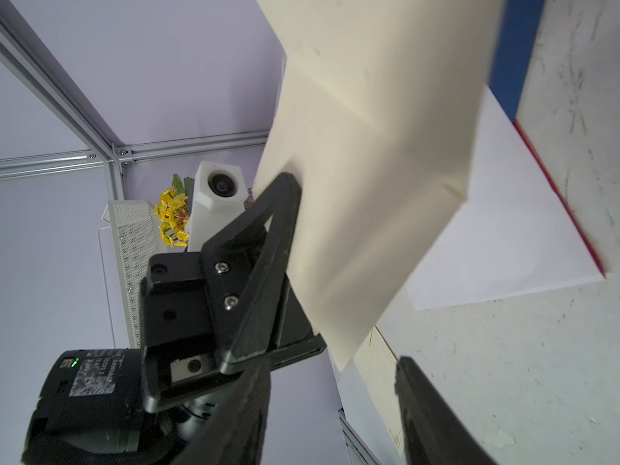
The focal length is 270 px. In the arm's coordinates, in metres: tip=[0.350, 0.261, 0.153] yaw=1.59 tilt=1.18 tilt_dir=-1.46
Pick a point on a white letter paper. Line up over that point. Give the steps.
White letter paper: at (503, 233)
Where the gripper would land: (572, 271)
Error right in the image ≈ -0.040 m
Error up in the image ≈ -0.004 m
Image right, in the arm's axes = (cos(yaw), sin(yaw)) = (cos(1.59), sin(1.59)) = (-0.019, 1.000)
Image up, in the arm's axes = (-sin(yaw), cos(yaw)) = (-1.000, -0.019)
Move = error right × image right + error up × image up = -0.040 × (-0.019, 1.000) + (-0.004) × (-1.000, -0.019) = (0.005, -0.040) m
Goal = tip + move = (0.350, 0.261) + (0.005, -0.040) = (0.355, 0.221) m
Length of the move = √(0.005² + (-0.040)²) = 0.040 m
Already lined up (within 0.02 m)? 0.040 ≥ 0.02, so no
